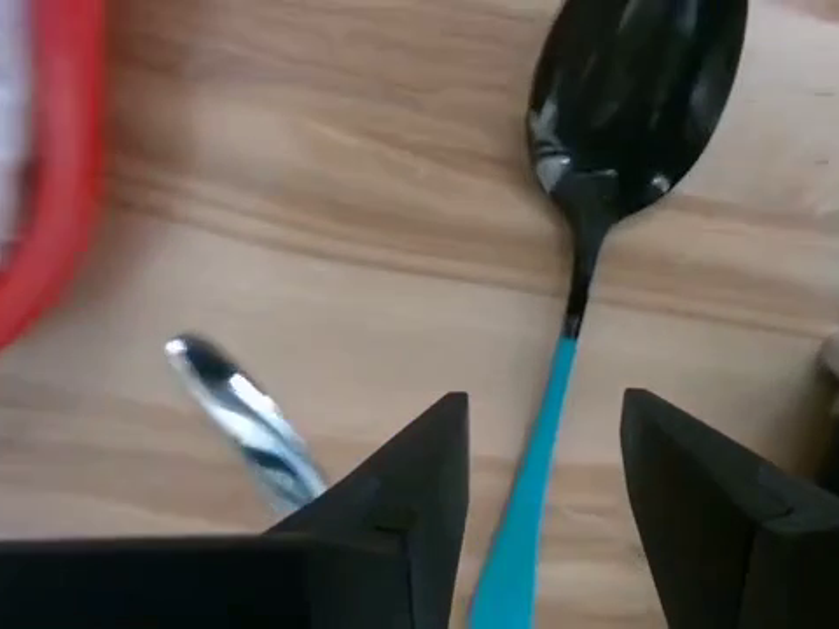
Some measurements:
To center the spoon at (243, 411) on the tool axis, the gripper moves 3.1 inches left and 0.9 inches down.
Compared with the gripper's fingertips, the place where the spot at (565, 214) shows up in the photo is higher.
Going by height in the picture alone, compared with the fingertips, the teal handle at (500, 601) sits lower.
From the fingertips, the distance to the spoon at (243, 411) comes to 3.6 inches.
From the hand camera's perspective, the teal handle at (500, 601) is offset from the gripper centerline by 3.7 inches down.
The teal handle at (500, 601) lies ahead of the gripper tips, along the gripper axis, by 1.7 inches.
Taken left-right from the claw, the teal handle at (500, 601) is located 0.2 inches left.
